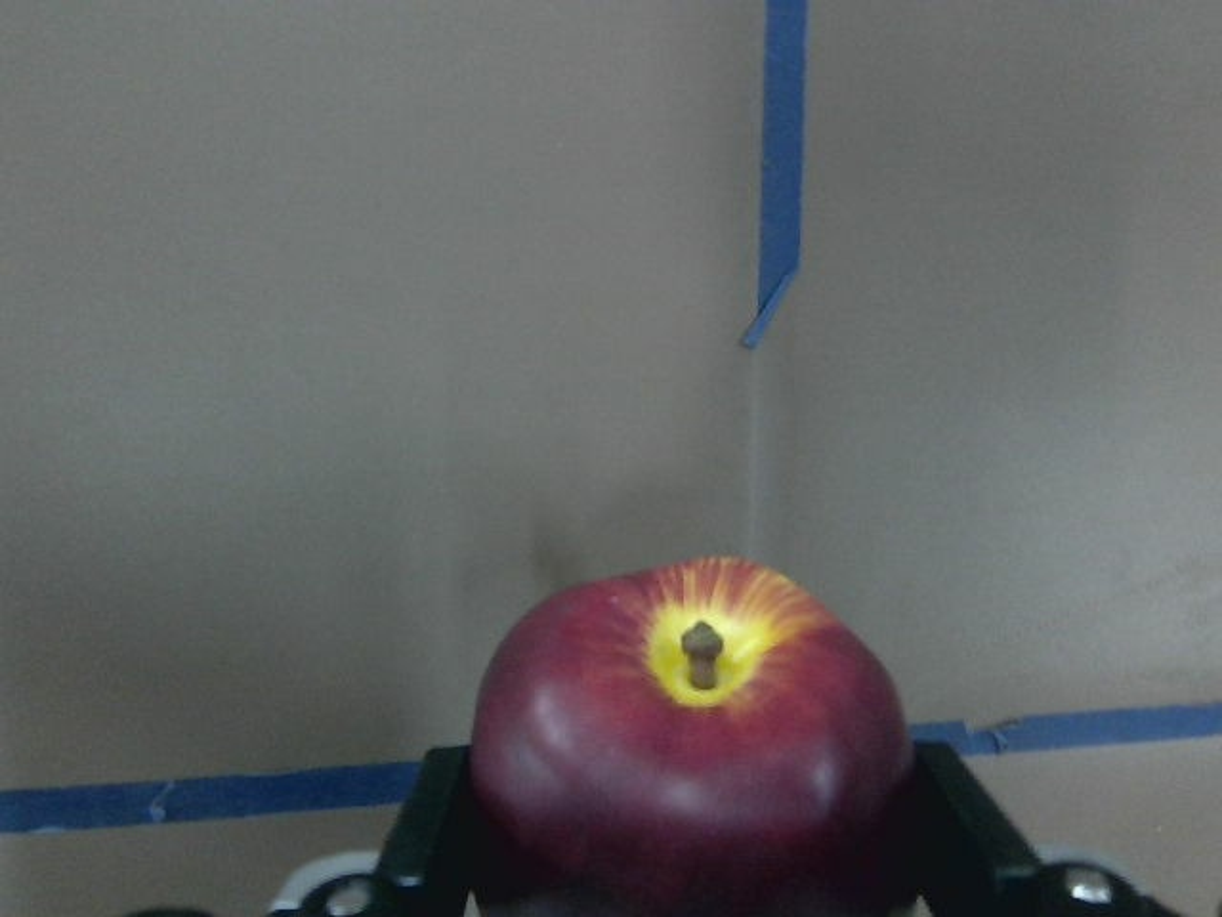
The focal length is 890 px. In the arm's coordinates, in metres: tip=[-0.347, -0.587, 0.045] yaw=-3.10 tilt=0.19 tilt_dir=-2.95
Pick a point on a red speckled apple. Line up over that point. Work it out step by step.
Red speckled apple: pixel (690, 740)
Going straight down, the gripper lands at: (684, 779)
Offset right in the picture: about -0.006 m
Offset up in the picture: about 0.018 m
Picture right, in the arm's axes = (cos(yaw), sin(yaw)) = (cos(-3.10), sin(-3.10)) = (-0.999, -0.042)
Picture up, in the arm's axes = (-sin(yaw), cos(yaw)) = (0.042, -0.999)
Move = offset right * picture right + offset up * picture up = -0.006 * (-0.999, -0.042) + 0.018 * (0.042, -0.999) = (0.007, -0.018) m
Target = tip + move = (-0.347, -0.587) + (0.007, -0.018) = (-0.340, -0.605) m
Length of the move = sqrt(0.007^2 + (-0.018)^2) = 0.019 m
Lined up to begin with (within 0.02 m)? 0.019 < 0.02, so yes
